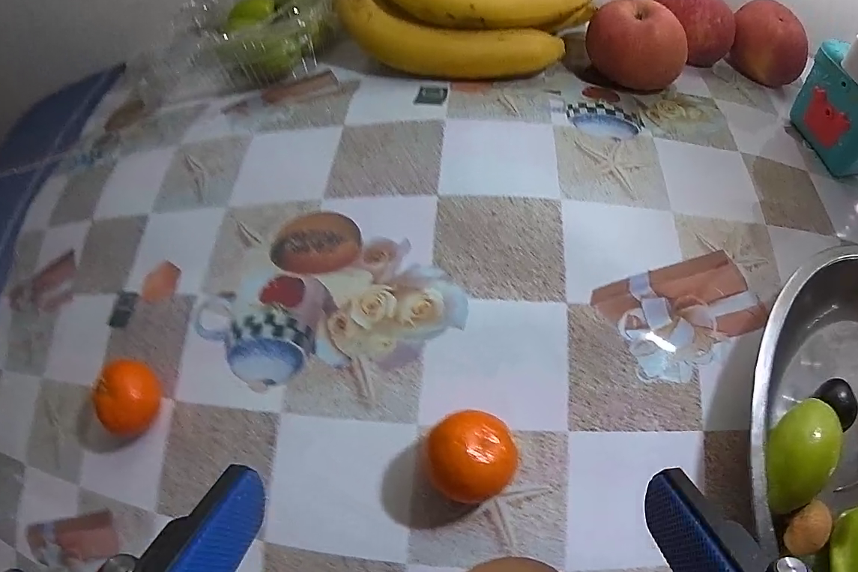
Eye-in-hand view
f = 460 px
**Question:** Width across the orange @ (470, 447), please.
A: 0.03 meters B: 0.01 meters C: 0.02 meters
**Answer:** A: 0.03 meters

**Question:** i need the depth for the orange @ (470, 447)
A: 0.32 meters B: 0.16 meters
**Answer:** B: 0.16 meters

